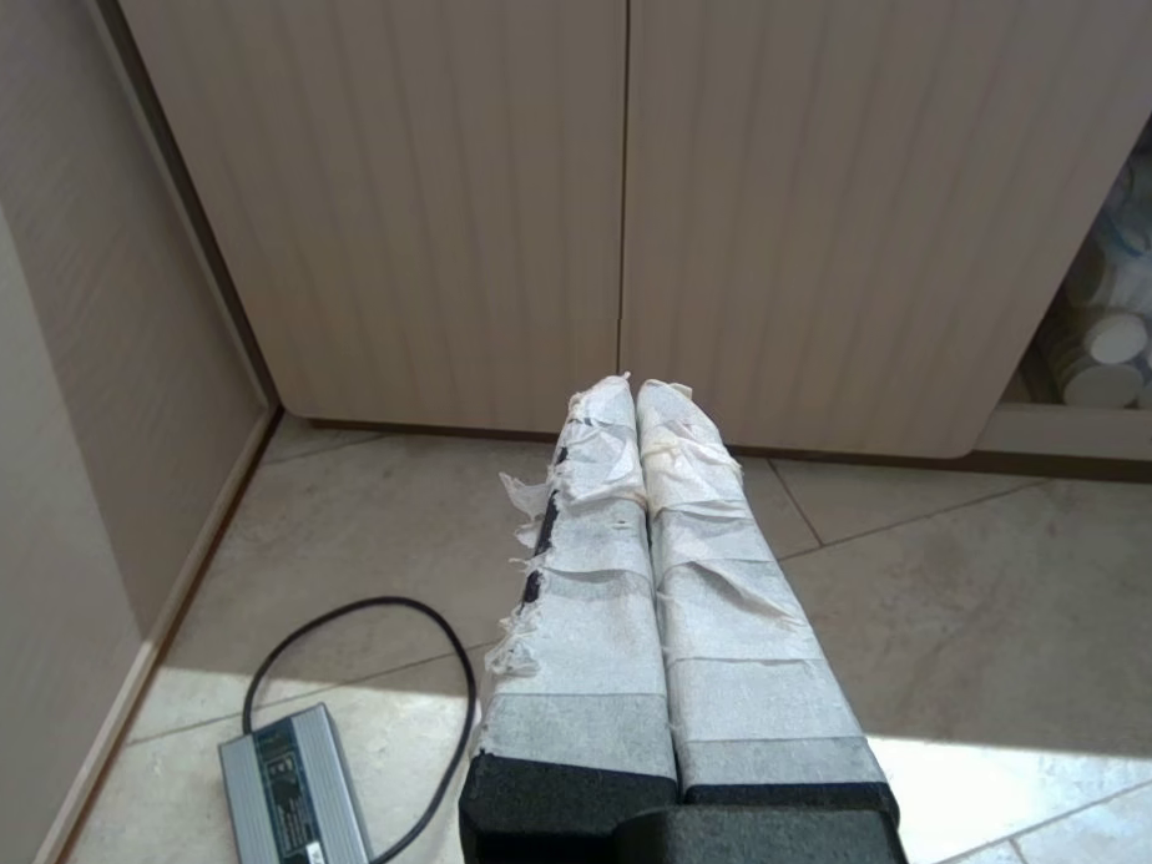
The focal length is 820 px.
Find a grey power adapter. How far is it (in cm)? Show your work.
Location: (284, 771)
Edges: (231, 812), (351, 785)
Apparent span = sqrt((351 - 231)^2 + (812 - 785)^2) = 123 px
Physical span: about 10.8 cm
Depth = focal length * physical span / apparent span = 820 * 10.8 / 123 = 72.0 cm
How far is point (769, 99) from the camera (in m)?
0.679
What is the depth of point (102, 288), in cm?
77.2
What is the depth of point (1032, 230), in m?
0.739
